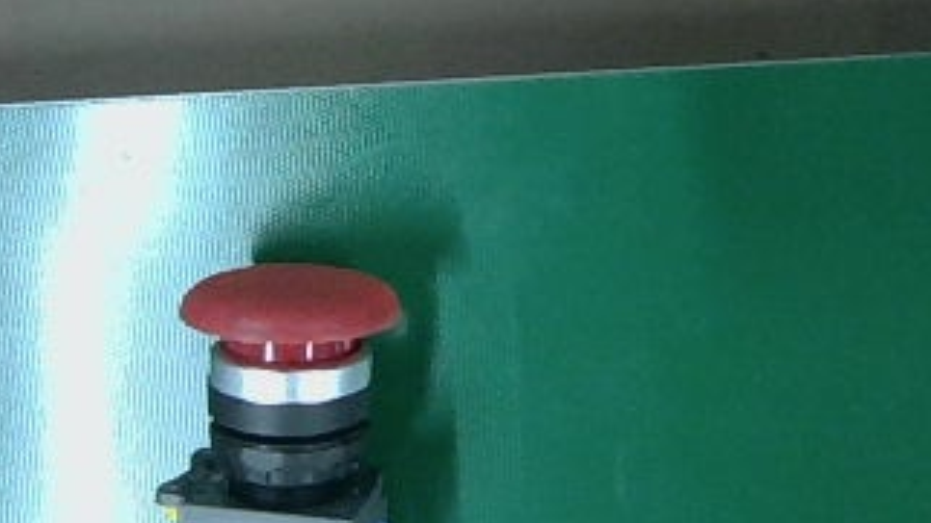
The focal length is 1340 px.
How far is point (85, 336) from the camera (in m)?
0.269
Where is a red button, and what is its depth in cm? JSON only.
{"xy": [279, 313], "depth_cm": 24.6}
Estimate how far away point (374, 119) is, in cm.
26.0
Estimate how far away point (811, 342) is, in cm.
25.6
